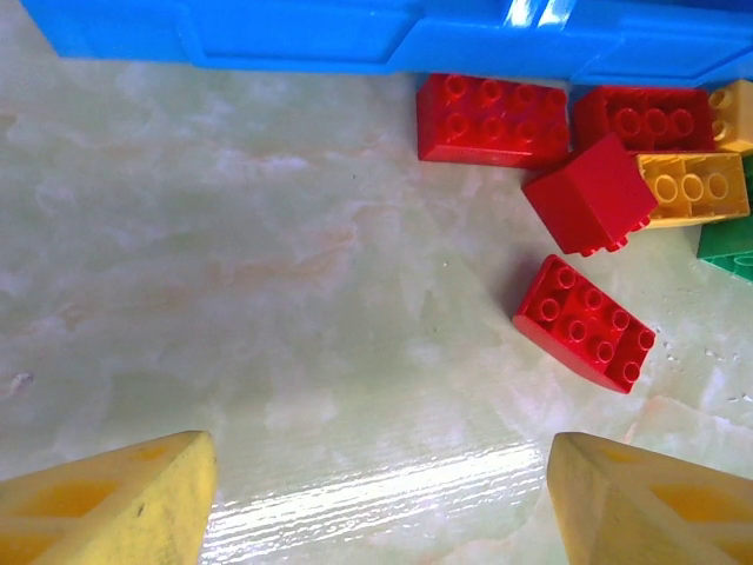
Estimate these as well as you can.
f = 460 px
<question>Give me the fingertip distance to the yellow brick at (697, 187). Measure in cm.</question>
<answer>21.1 cm</answer>
